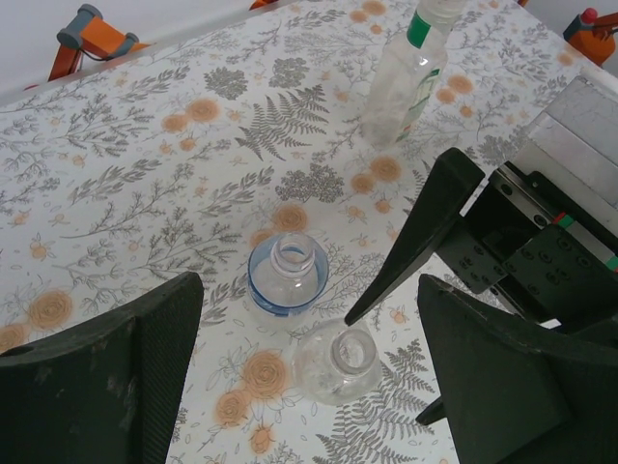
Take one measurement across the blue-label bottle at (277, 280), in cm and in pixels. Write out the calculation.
Actual size ≈ 6.0 cm
Opposite edges: (248, 280), (326, 280)
Size in the image = 326 - 248 = 78 px
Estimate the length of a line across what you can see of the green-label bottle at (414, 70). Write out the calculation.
Actual size ≈ 6.9 cm
Opposite edges: (380, 58), (438, 79)
Size in the image = sqrt((438 - 380)^2 + (79 - 58)^2) = 62 px
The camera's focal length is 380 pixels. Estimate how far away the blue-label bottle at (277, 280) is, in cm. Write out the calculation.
Distance = focal length * actual size / size in the image = 380 * 6.0 / 78 = 29.2 cm
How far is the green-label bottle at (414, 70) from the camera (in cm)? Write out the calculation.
Distance = focal length * actual size / size in the image = 380 * 6.9 / 62 = 42.3 cm
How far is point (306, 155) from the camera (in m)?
0.486
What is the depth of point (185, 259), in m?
0.409
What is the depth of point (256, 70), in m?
0.540
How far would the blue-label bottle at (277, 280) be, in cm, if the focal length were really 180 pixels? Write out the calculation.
Distance = focal length * actual size / size in the image = 180 * 6.0 / 78 = 13.8 cm
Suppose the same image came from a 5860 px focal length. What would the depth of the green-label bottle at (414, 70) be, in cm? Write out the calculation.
Distance = focal length * actual size / size in the image = 5860 * 6.9 / 62 = 652.2 cm
